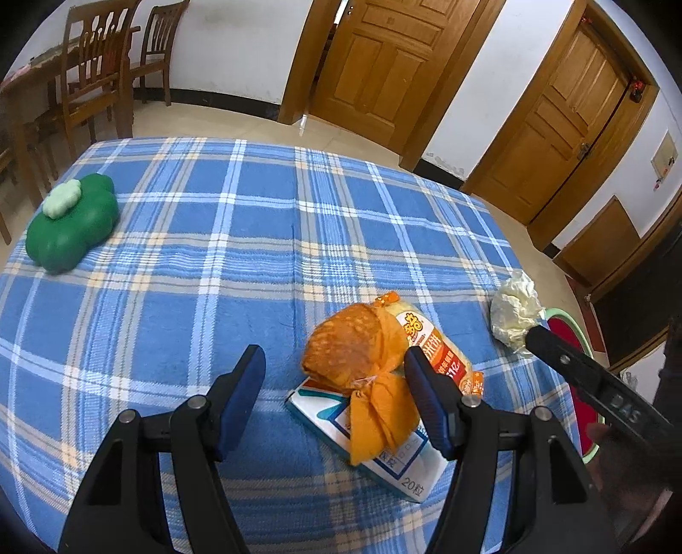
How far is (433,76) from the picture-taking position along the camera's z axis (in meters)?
1.213

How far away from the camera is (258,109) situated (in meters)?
1.467

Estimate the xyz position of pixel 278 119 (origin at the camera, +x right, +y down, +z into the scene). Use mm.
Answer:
(-404, -1105, 1512)

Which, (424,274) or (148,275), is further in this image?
(424,274)

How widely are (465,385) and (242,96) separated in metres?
1.997

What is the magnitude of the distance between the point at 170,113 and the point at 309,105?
105.9 centimetres

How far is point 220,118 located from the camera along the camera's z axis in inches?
54.57

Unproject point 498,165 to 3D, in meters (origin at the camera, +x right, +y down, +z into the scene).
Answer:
(1.207, -0.874, 1.559)

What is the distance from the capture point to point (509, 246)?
0.977 feet

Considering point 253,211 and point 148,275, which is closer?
point 148,275

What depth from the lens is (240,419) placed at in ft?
0.258

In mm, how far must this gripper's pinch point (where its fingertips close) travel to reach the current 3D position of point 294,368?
26

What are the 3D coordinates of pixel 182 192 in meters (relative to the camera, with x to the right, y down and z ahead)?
(-0.129, -0.074, 0.181)

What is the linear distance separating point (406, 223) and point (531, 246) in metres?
2.130

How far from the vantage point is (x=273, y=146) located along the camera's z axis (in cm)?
25.7

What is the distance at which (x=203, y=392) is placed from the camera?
0.111m

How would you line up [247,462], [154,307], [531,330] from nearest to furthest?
[247,462] → [154,307] → [531,330]

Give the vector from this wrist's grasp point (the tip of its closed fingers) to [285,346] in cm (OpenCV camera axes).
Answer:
(-2.9, 0.1, 0.9)

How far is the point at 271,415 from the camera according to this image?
0.116 m

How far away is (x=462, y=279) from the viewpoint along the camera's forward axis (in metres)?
0.221

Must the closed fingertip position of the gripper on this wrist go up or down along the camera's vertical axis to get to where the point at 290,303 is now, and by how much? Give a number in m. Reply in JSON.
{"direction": "up", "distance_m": 0.022}

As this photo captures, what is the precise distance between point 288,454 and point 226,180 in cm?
21.2

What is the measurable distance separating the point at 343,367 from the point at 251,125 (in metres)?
1.770

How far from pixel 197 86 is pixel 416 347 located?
220.1 cm

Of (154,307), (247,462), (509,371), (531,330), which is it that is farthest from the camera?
(509,371)

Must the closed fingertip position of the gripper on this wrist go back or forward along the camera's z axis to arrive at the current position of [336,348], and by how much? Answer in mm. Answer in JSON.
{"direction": "back", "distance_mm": 29}

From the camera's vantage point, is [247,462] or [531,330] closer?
[247,462]
